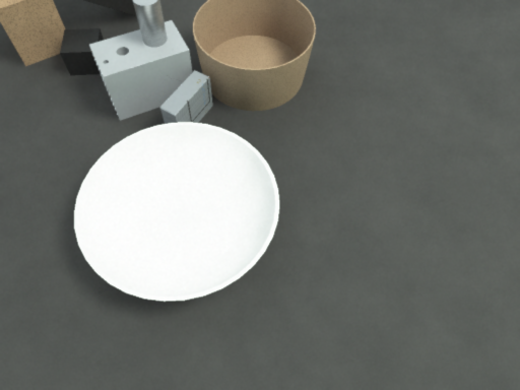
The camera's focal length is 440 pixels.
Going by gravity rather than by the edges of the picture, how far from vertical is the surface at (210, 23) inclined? ~5°
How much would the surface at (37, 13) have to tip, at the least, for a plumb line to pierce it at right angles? ~90°
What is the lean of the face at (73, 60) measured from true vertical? ~0°
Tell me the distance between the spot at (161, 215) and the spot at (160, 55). ~15.3 cm
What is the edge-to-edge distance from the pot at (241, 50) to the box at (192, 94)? ~0.6 cm
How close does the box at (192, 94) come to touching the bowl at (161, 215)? ~0.5 cm
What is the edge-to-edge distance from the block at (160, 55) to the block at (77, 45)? ~2.4 cm
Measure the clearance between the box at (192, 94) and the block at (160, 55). ~0.8 cm
